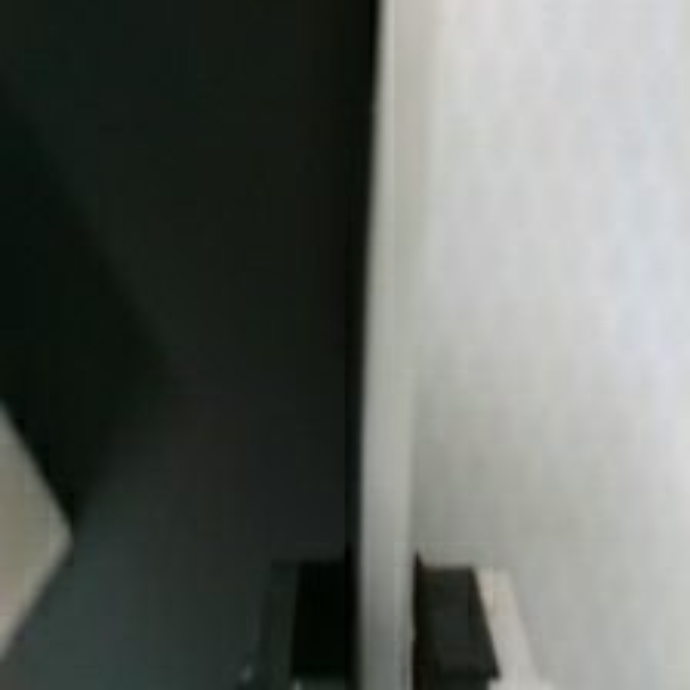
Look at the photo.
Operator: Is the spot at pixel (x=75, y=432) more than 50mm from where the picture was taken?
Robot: Yes
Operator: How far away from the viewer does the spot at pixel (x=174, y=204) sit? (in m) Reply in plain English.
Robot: Along the camera's viewing axis, the spot at pixel (x=174, y=204) is 0.101m out.
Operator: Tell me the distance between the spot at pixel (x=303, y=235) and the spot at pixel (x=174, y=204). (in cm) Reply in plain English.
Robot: The estimated distance from the spot at pixel (x=174, y=204) to the spot at pixel (x=303, y=235) is 2.7cm.
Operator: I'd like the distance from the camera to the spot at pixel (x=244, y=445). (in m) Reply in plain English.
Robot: Along the camera's viewing axis, the spot at pixel (x=244, y=445) is 0.106m out.
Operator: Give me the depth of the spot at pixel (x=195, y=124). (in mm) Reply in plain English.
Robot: The spot at pixel (x=195, y=124) sits 97mm from the camera.
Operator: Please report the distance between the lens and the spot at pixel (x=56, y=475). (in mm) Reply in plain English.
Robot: The spot at pixel (x=56, y=475) sits 115mm from the camera.
